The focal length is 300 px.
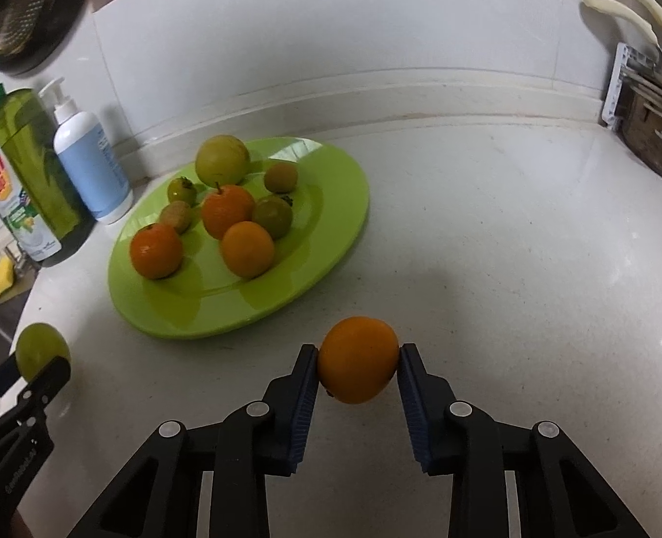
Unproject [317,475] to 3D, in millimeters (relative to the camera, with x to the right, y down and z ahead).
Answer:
(-8, 93, 113)

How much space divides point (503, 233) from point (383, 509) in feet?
0.62

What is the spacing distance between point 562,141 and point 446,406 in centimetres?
38.8

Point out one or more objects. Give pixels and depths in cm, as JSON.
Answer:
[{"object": "plate", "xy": [257, 312], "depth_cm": 15.4}]

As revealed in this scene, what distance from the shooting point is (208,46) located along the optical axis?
242 mm

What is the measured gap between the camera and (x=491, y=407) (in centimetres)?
11.9

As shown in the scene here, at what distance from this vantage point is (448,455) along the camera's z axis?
0.06 m

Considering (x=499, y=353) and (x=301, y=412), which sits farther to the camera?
(x=499, y=353)

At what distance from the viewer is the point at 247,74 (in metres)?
0.28

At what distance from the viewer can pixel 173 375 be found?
15.6 centimetres

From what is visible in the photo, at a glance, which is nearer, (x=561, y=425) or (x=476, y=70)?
(x=561, y=425)

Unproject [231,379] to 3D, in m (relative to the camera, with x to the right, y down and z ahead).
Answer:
(-0.055, 0.060, 0.150)

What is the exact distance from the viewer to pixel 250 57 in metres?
0.26

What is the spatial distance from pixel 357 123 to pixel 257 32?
16.2 cm

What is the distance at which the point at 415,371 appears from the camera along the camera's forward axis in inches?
3.56

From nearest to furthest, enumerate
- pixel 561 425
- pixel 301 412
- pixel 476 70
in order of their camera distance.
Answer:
pixel 301 412 → pixel 561 425 → pixel 476 70

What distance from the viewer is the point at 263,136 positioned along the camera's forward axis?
1.067 ft

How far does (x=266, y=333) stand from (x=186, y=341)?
0.06m
